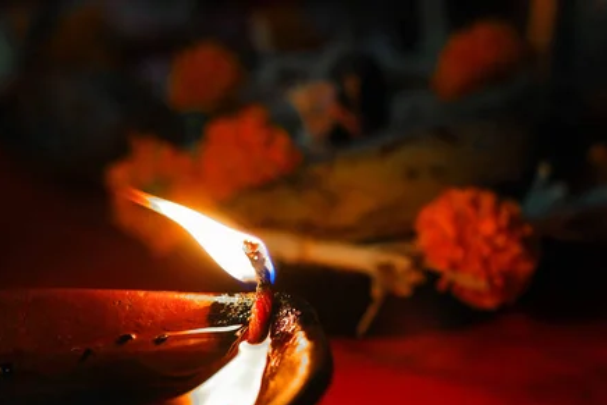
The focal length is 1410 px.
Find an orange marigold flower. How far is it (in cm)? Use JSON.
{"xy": [478, 247], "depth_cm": 55.5}
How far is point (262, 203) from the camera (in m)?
0.65
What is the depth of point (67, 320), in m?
0.38
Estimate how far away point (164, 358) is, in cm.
37.1
